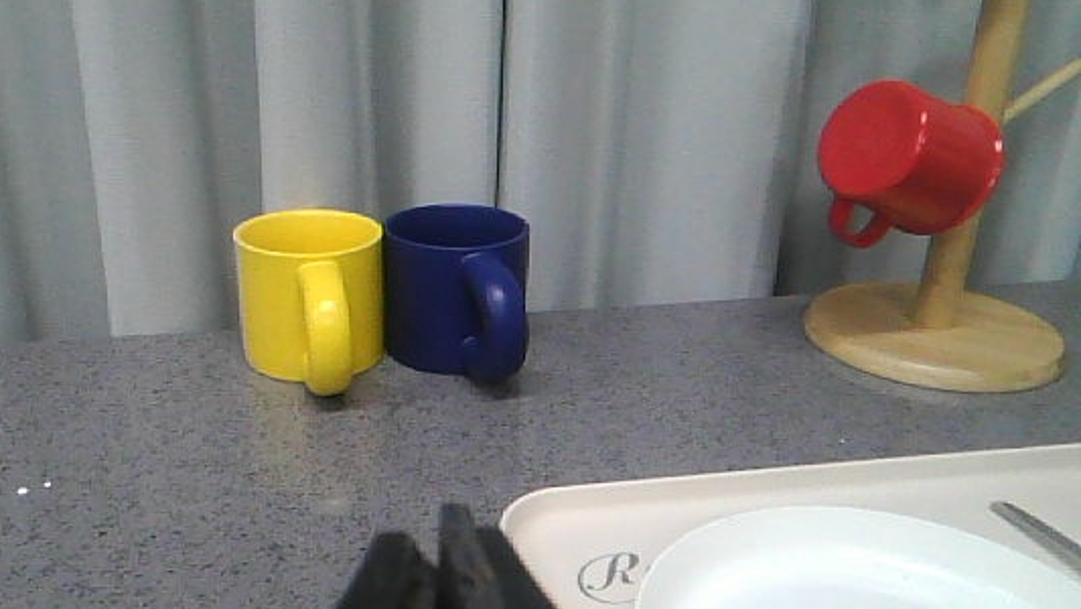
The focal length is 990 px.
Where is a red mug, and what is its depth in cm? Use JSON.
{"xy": [907, 155], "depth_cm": 51.6}
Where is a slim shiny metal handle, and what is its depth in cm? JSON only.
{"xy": [1047, 536], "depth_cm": 44.2}
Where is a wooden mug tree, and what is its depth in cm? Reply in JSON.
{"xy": [929, 333], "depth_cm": 62.3}
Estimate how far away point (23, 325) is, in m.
0.67
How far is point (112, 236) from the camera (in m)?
0.63
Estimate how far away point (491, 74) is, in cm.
61.8
